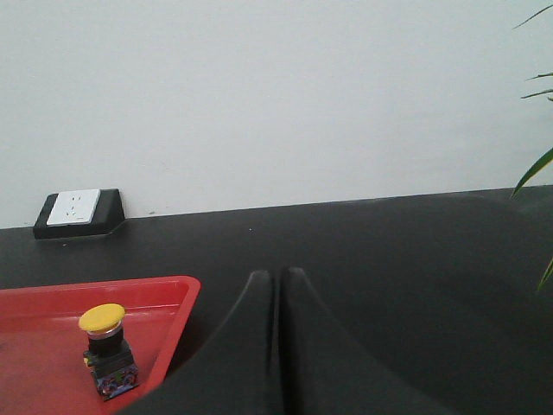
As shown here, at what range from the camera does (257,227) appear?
0.815 m

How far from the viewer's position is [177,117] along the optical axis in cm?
86.1

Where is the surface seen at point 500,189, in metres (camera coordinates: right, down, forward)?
(0.460, -0.008, 0.887)

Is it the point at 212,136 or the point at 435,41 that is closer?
the point at 435,41

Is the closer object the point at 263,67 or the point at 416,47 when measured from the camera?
the point at 416,47

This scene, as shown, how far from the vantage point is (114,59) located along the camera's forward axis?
86.8cm

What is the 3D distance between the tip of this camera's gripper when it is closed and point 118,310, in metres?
0.345

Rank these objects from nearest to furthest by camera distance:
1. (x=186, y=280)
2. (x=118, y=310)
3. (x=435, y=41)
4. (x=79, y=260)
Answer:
(x=118, y=310) < (x=186, y=280) < (x=435, y=41) < (x=79, y=260)

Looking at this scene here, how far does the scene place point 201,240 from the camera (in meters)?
0.770

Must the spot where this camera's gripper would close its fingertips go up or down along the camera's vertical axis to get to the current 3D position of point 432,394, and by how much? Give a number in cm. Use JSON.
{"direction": "down", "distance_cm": 11.8}

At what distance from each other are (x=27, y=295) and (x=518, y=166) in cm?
86.1

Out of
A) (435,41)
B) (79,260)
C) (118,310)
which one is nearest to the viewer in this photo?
(118,310)

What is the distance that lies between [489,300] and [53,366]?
0.503 meters

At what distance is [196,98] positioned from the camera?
33.81 inches

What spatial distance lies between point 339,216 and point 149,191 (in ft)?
1.312

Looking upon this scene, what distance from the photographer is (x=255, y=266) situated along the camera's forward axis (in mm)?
645

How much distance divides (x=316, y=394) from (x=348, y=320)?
0.441m

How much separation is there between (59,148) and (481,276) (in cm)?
79.1

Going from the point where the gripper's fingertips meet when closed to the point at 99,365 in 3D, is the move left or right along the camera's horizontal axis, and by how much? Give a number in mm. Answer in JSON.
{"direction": "left", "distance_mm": 153}

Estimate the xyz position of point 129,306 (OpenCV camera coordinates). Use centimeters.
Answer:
(-18.7, 14.3, 54.7)

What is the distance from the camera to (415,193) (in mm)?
895

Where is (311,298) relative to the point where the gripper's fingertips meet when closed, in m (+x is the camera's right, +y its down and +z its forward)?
(0.008, -0.006, -0.022)

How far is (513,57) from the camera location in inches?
31.28

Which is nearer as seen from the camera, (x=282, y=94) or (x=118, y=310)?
(x=118, y=310)

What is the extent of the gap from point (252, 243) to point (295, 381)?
676 millimetres

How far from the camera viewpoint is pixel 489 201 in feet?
2.886

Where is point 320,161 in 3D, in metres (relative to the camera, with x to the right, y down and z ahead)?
(0.091, -0.068, 0.896)
